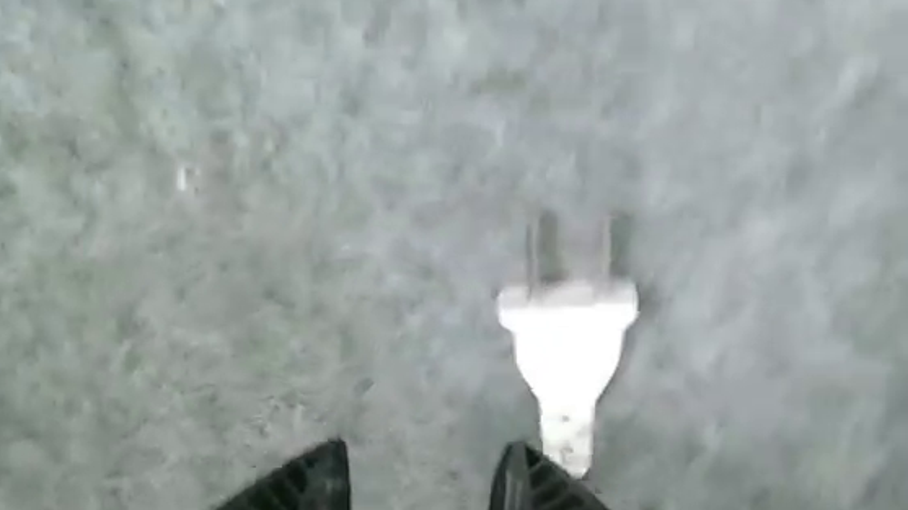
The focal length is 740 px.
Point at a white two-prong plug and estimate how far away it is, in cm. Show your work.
Position in the image: (569, 331)
Opposite edges: (498, 314), (622, 353)
Size in pixels = sqrt((622 - 498)**2 + (353 - 314)**2) = 130 px
True size ~ 2.7 cm
Distance = focal length * true size / size in pixels = 740 * 2.7 / 130 = 15.4 cm
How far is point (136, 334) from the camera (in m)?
0.161
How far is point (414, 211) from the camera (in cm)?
14.3
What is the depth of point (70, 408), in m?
0.171
